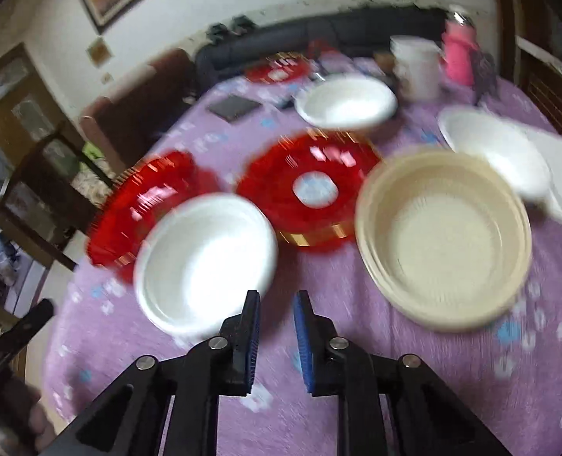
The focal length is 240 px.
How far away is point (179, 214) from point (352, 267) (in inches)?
6.84

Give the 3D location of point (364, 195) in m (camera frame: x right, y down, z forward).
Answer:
(0.066, -0.026, 0.181)

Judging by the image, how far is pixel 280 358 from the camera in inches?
6.59

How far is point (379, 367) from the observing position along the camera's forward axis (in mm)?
66

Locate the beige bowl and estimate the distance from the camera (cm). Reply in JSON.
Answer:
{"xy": [443, 242], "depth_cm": 17.6}

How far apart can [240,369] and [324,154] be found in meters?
0.253

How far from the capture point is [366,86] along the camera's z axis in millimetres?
291

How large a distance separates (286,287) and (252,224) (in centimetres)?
6.2

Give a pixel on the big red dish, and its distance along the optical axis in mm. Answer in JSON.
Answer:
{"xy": [146, 207], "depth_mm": 334}

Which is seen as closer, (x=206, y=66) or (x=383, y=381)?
(x=383, y=381)

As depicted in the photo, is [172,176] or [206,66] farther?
[206,66]

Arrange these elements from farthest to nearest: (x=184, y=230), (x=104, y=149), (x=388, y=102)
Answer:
(x=104, y=149)
(x=388, y=102)
(x=184, y=230)

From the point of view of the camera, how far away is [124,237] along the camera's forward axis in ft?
1.015

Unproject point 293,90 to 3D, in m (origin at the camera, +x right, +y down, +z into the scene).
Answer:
(0.027, -0.291, 0.445)

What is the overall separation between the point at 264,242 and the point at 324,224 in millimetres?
68

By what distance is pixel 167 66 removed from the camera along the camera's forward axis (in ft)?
4.082

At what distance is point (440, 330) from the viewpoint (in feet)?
0.465

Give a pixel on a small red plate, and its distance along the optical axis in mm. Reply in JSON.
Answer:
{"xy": [278, 72], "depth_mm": 547}

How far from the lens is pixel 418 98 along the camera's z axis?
1.031 ft

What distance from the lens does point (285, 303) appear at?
0.639 feet
